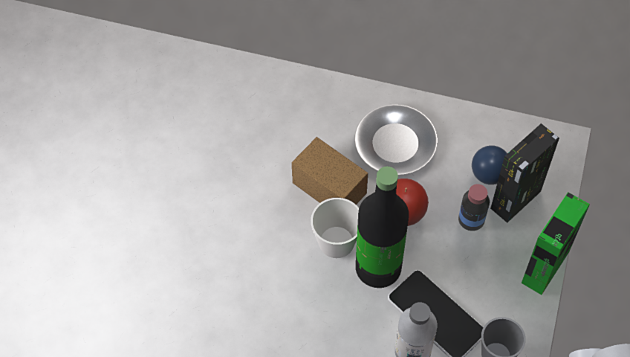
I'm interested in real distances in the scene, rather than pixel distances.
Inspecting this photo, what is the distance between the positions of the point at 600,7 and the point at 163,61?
1.573 metres

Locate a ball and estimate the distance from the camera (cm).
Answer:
(488,163), 185.3 cm

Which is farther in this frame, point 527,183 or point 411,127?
point 411,127

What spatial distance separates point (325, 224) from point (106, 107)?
460 mm

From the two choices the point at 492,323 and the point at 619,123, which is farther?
the point at 619,123

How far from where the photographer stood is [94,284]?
1.819 metres

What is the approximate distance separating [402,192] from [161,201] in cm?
41.0

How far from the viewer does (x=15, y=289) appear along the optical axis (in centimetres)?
181.5

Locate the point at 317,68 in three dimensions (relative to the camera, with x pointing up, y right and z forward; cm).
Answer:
(19.9, 0.5, 202.6)

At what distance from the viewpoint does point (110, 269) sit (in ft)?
6.009

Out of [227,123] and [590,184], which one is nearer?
[227,123]

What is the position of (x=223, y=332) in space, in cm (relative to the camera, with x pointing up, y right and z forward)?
(-24.5, -14.5, 177.5)

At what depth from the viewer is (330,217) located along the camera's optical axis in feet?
6.036

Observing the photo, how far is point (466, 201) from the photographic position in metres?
1.805

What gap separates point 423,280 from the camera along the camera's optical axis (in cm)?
180.9

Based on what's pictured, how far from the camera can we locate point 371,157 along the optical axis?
75.57 inches

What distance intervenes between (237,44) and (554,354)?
1197 millimetres

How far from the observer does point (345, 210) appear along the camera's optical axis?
1.824 metres
